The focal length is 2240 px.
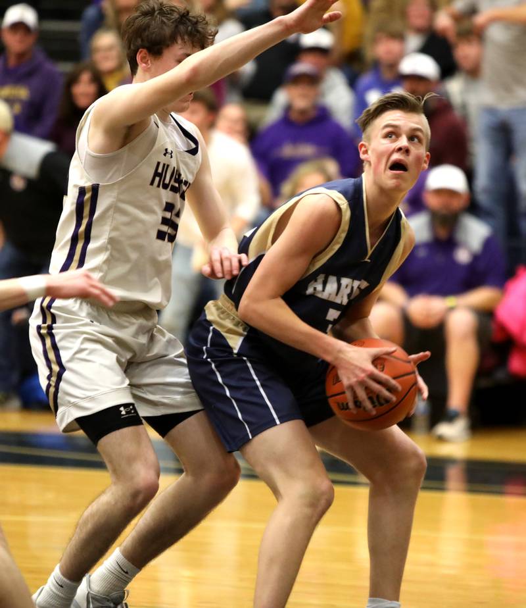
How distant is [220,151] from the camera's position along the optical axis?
17.1 m

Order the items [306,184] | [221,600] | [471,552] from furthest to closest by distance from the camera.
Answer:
[306,184]
[471,552]
[221,600]

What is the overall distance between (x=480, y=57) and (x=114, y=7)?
3.52 meters

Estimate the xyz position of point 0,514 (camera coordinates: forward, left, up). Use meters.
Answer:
(10.99, 1.29, -1.03)

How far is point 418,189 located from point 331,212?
10.1m

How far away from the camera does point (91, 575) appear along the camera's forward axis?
8039mm

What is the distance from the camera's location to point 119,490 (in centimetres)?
723

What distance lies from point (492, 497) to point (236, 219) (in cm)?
509

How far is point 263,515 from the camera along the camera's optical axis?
1127 cm

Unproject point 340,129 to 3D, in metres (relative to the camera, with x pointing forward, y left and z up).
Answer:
(18.78, -0.65, 1.46)

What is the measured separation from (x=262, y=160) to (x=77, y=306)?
11.6m

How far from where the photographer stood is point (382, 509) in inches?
306

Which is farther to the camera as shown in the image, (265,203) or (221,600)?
(265,203)

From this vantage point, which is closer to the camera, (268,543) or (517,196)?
(268,543)

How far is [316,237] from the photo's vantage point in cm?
723

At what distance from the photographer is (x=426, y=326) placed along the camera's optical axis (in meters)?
16.0

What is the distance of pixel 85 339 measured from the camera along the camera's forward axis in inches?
294

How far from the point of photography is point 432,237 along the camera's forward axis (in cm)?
1644

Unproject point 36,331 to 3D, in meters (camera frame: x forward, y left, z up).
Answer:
(7.66, 0.77, -0.09)

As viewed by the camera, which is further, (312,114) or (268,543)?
(312,114)

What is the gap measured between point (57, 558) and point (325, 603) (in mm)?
1452

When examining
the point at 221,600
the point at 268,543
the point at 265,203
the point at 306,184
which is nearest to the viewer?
the point at 268,543

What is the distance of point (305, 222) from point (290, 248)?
99mm
